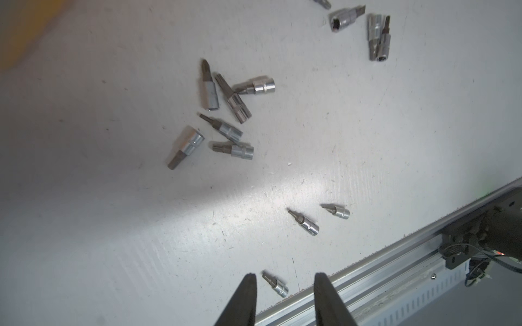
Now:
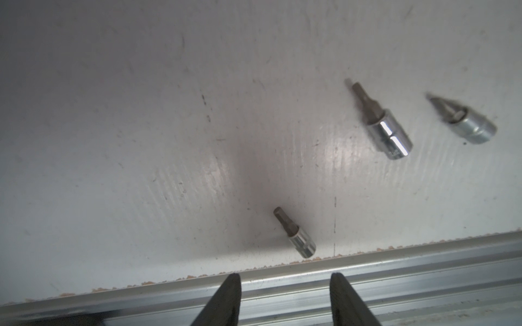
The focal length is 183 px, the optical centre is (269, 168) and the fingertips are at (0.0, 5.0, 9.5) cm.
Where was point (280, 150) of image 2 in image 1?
[261, 243]
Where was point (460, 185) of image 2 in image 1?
[349, 235]
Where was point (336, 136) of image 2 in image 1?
[286, 230]
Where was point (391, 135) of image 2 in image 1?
[309, 226]
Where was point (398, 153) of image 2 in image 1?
[315, 233]
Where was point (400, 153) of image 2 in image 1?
[315, 232]
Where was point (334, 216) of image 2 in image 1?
[294, 268]
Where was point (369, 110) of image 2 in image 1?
[297, 218]
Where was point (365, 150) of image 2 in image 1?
[301, 233]
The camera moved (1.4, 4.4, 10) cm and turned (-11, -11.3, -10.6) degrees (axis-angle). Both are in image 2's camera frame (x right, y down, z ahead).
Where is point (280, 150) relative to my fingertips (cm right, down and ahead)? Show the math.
Match in image 1: (261, 243)
Lens distortion: small, but non-square pixels can throw off triangulation
Estimated depth ≈ 9.0 cm
Right of the camera = (x - centre x) × depth / focal length = (280 - 269) × 9.0 / 183 = 0.5 cm
Down from the camera = (y - centre y) × depth / focal length = (150 - 168) × 9.0 / 183 = -0.9 cm
From the fingertips = (right, down, depth) - fingertips = (0.5, -0.9, 9.0) - (0.0, 5.0, 9.5) = (0.5, -5.9, -0.5) cm
Is that point where the fingertips would close? no
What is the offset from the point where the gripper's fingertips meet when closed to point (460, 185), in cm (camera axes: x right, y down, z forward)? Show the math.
Match in image 1: (349, 235)
Lens distortion: small
With the camera's turn undone = (349, 235) rotated by (11, 11.3, 10.6) degrees = (378, 219)
Shift in x = 378 - 460 = -82 px
Pixels from centre = 378 - 269 = 109 px
Depth = (focal length × move right - pixels from centre × move ahead) / shift = (183 × 1.4 - 109 × 10) / (-82) = (256.2 - 1090) / (-82) = -833.8 / (-82) = 10.2 cm
Right of the camera = (x - centre x) × depth / focal length = (460 - 269) × 10.2 / 183 = 10.6 cm
Down from the camera = (y - centre y) × depth / focal length = (185 - 168) × 10.2 / 183 = 0.9 cm
From the fingertips = (right, down, depth) - fingertips = (10.6, 0.9, 10.2) - (0.0, 5.0, 9.5) = (10.6, -4.1, 0.7) cm
Is that point where the fingertips would close? no
